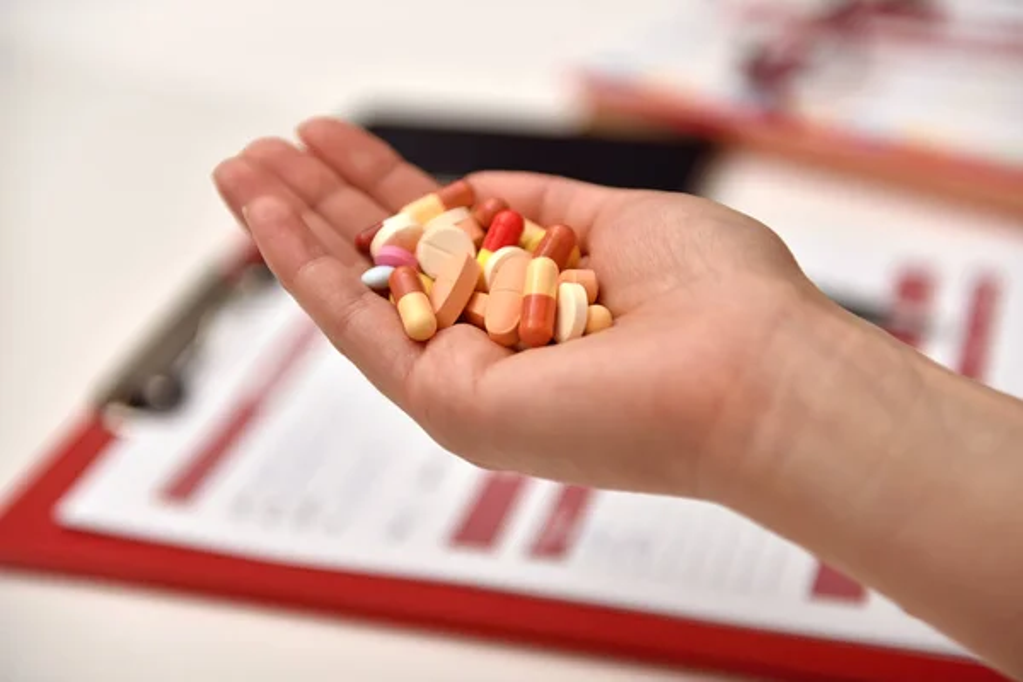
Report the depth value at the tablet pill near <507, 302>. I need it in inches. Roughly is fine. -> 17 inches
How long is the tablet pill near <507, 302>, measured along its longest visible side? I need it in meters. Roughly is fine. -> 0.02 meters
